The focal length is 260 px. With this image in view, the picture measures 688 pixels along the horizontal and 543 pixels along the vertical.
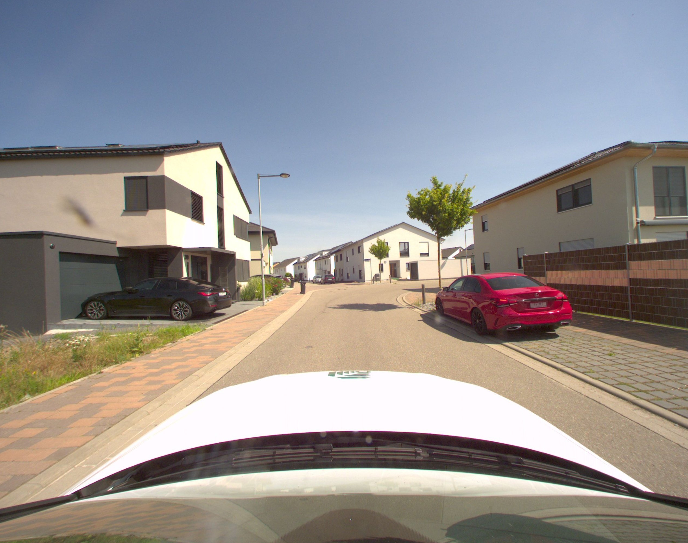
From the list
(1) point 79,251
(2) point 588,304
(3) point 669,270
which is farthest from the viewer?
(1) point 79,251

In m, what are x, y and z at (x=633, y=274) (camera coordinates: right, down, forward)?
(6.99, 0.08, 6.29)

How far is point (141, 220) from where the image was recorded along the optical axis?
1058cm

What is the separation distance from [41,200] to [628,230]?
23631 millimetres

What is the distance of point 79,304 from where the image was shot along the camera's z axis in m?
9.26

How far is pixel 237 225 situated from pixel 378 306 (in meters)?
11.8

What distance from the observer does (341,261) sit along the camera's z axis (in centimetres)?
5117

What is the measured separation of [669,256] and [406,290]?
50.9 ft

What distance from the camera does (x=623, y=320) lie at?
21.1 feet

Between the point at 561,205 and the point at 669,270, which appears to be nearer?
the point at 669,270

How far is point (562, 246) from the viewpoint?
530 inches

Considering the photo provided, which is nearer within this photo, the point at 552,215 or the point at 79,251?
the point at 79,251

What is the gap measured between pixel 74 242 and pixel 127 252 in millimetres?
2188

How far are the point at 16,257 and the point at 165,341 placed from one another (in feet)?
21.6

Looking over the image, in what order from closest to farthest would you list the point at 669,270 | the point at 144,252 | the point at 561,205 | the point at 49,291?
the point at 669,270 < the point at 49,291 < the point at 144,252 < the point at 561,205

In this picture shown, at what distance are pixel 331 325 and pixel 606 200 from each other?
43.3 ft

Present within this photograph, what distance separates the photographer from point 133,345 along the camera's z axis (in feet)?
17.1

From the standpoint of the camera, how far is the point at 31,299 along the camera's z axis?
8034 mm

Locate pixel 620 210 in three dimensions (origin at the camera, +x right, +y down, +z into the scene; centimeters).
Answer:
(1152, -253, 1088)

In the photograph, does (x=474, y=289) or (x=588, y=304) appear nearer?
(x=474, y=289)

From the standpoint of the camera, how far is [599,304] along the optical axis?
23.5 feet

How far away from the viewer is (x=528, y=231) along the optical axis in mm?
15468

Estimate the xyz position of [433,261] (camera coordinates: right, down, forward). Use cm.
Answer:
(1169, -128, 3442)
